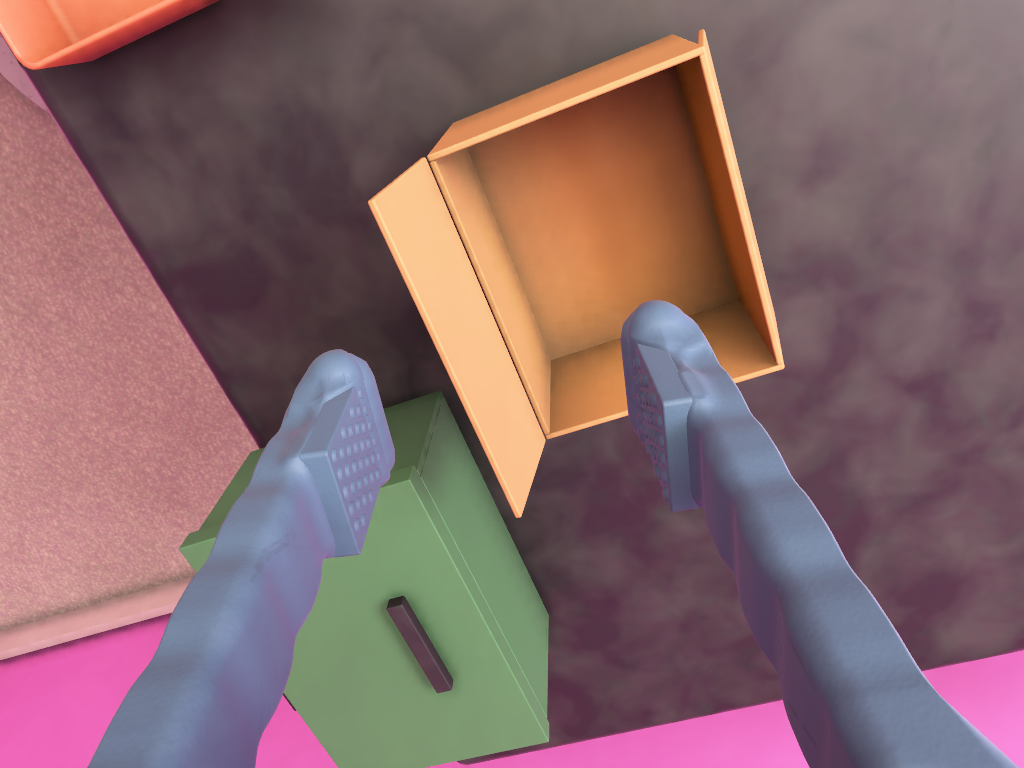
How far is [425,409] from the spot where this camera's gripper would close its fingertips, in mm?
286

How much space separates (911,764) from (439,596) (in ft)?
1.188

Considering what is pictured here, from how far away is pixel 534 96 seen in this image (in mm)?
363

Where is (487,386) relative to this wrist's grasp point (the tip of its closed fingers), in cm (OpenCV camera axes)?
(-0.9, -0.1, 15.2)

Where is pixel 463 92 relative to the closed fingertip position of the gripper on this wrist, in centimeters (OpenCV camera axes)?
(-2.3, -15.4, 21.6)

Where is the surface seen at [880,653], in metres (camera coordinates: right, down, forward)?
(0.041, 0.030, 0.084)

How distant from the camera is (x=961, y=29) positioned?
367 millimetres

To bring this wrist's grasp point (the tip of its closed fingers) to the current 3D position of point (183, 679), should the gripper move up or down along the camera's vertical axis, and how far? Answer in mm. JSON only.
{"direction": "down", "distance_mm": 36}

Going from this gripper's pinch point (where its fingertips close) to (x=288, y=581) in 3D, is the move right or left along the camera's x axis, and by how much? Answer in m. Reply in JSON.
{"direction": "left", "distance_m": 0.036}

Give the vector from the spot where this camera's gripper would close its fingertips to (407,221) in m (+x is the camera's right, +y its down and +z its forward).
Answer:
(-0.038, -0.065, 0.115)

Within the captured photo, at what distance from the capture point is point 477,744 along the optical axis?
18.57 inches

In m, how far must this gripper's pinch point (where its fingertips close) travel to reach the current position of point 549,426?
0.210

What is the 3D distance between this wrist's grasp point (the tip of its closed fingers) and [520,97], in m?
0.253

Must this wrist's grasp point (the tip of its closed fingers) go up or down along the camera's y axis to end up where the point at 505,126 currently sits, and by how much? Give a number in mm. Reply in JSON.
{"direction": "up", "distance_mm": 109}

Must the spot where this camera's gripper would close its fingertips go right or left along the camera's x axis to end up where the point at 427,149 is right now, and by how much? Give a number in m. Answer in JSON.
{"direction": "left", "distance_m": 0.044}

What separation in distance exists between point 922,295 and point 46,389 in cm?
146.4

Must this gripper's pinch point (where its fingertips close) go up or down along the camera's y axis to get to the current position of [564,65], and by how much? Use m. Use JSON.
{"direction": "up", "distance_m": 0.164}

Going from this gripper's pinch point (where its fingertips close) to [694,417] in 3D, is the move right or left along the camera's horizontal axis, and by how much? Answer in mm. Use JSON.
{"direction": "right", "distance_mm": 35}

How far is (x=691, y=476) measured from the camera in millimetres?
143

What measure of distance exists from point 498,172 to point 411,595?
9.30 inches
